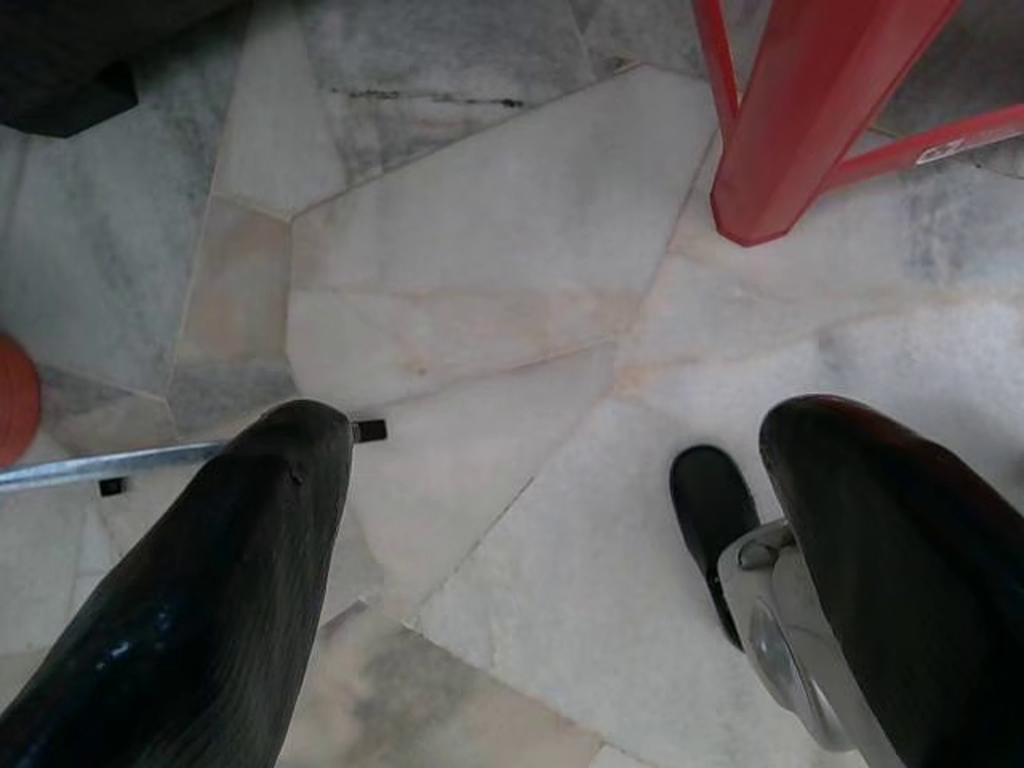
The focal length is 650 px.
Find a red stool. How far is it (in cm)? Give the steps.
Pixel: (20, 383)
Edge pixels: (19, 347), (19, 456)
Span in the image = 456 - 347 = 109 px
Physical span ≈ 13.1 cm
Depth = focal length × physical span / span in the image = 650 × 13.1 / 109 = 78.1 cm
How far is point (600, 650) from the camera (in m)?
0.63
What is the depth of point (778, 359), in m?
0.60
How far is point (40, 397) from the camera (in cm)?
78.9
